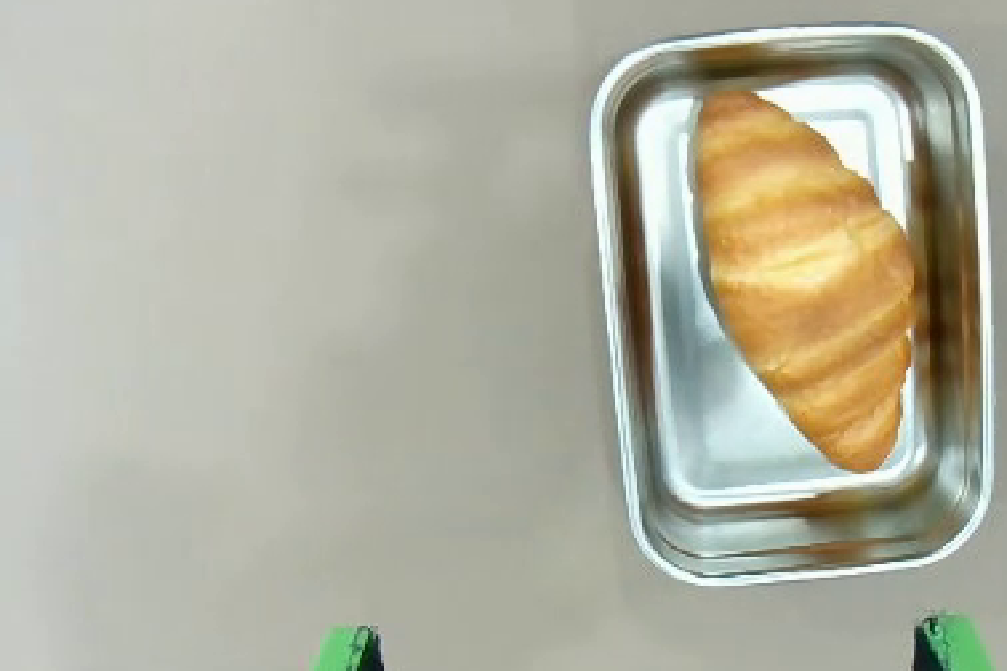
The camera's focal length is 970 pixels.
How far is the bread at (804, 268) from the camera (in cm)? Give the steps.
Real span ≈ 12.2 cm
Opposite edges: (698, 119), (900, 401)
Span in the image = √((900 - 698)² + (401 - 119)²) = 347 px
Depth = focal length × real span / span in the image = 970 × 12.2 / 347 = 34.1 cm
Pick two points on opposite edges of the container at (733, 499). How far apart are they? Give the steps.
Real span ≈ 19.5 cm
Opposite edges: (777, 31), (822, 577)
Span in the image = √((822 - 777)² + (577 - 31)²) = 548 px
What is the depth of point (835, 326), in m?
0.319
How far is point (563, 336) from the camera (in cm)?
37.2
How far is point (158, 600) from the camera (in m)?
0.410
